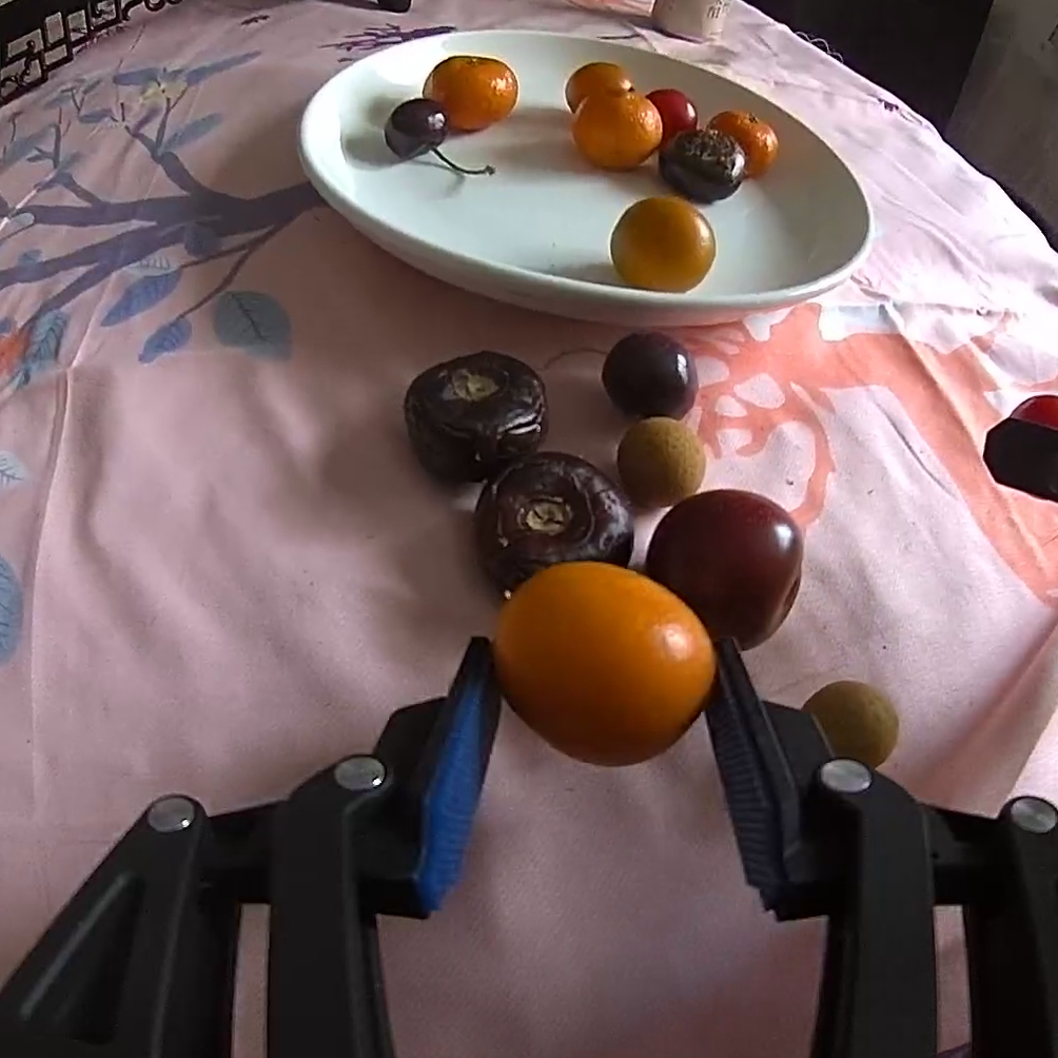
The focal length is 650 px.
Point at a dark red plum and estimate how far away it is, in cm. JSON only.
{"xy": [729, 565], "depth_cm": 14.2}
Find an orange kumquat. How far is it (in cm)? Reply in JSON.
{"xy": [606, 663], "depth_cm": 10.3}
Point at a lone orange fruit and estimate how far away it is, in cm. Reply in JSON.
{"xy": [664, 243], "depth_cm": 20.1}
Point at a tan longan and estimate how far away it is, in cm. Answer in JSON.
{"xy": [854, 723], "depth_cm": 13.9}
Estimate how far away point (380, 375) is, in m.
0.191
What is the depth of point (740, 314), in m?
0.201
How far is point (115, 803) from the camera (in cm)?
10.6
